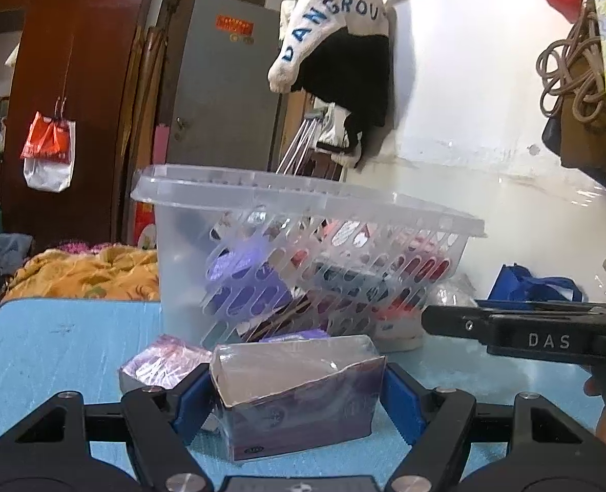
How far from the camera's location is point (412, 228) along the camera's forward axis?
10.55 inches

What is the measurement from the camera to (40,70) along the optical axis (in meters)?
1.766

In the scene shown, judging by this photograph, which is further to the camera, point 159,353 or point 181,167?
point 181,167

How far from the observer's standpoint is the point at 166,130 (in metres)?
2.496

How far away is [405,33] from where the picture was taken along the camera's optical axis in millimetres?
1307

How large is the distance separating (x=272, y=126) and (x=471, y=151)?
6.574 ft

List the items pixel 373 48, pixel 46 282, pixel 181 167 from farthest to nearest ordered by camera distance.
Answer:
pixel 373 48 → pixel 46 282 → pixel 181 167

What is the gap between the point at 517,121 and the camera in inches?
33.51

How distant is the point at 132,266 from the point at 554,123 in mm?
1190

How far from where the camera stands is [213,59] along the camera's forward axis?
2.460m

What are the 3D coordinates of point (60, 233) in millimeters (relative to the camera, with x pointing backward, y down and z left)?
(-2066, -117, 1528)

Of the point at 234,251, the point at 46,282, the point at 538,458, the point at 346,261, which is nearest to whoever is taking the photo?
the point at 538,458

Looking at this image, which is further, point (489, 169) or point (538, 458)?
point (489, 169)

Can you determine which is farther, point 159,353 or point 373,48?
point 373,48

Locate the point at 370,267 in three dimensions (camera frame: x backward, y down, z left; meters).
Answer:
(-0.283, 0.016, -0.050)

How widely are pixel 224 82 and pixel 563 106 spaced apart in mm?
2440

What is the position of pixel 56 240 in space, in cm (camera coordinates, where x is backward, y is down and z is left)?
(-206.6, -7.0, 155.9)

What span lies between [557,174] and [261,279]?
31.87 inches

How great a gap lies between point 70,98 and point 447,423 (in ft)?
8.274

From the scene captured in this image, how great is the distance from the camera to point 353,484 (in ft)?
0.186

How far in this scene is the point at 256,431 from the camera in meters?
0.114

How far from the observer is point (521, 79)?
827mm

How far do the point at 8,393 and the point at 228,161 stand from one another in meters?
2.653
